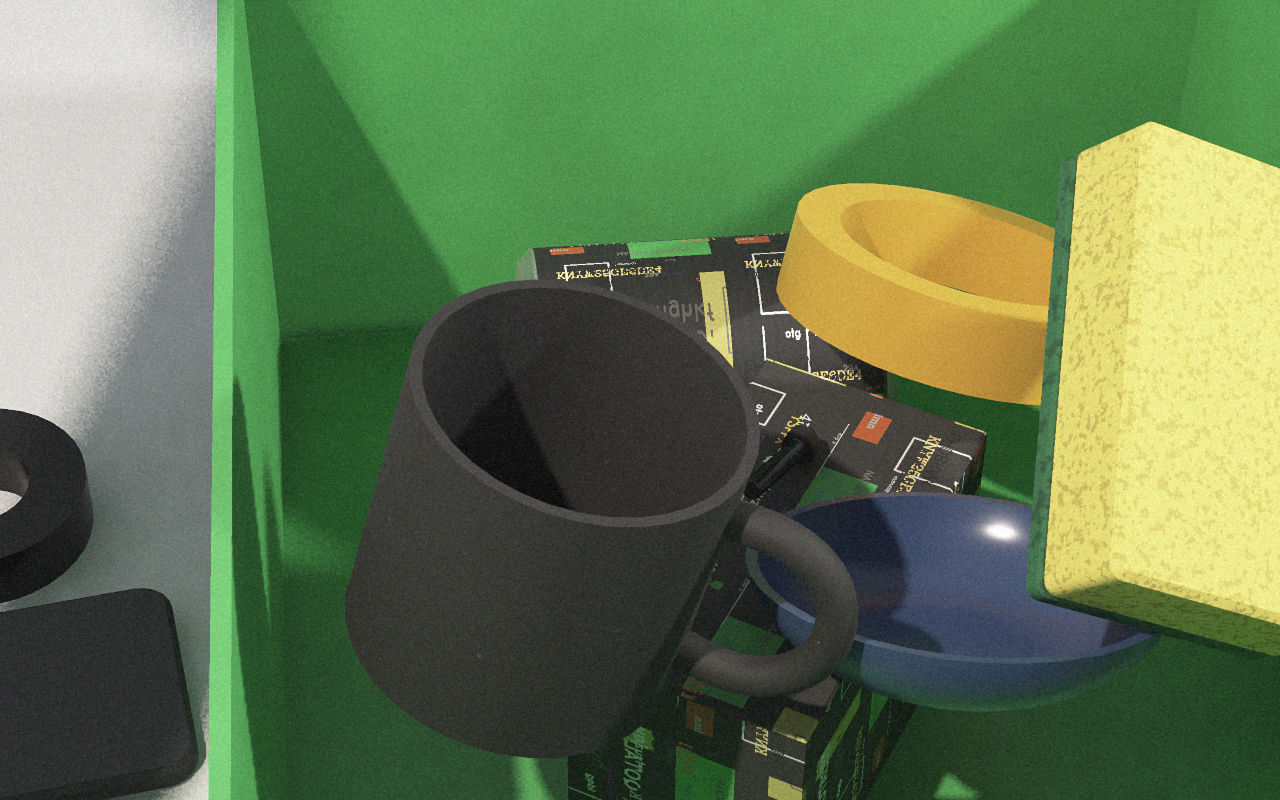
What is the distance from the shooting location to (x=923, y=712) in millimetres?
827

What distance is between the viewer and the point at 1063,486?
26.23 inches

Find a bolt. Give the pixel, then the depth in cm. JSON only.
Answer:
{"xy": [785, 459], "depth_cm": 77.2}

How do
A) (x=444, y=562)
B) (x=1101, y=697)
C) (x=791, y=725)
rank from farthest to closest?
(x=1101, y=697)
(x=791, y=725)
(x=444, y=562)

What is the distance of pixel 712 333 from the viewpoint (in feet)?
2.77

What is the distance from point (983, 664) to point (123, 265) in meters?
0.41

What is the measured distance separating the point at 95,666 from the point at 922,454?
24.7 cm

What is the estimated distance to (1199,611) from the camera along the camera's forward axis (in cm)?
66.2

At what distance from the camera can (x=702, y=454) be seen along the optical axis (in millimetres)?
689

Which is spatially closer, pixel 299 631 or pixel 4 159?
pixel 299 631

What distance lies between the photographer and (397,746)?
0.82 m

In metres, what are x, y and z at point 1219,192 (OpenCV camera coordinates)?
(0.138, -0.049, 0.680)

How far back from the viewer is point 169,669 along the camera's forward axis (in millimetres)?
830

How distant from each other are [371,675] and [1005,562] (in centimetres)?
17.8

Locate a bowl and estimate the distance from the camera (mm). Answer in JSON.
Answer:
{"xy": [947, 604], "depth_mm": 748}

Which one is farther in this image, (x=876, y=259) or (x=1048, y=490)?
(x=876, y=259)

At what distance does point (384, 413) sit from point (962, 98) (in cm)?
20.8

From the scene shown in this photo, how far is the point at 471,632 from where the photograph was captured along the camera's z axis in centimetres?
65.1

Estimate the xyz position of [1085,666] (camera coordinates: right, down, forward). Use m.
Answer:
(0.104, 0.062, 0.671)
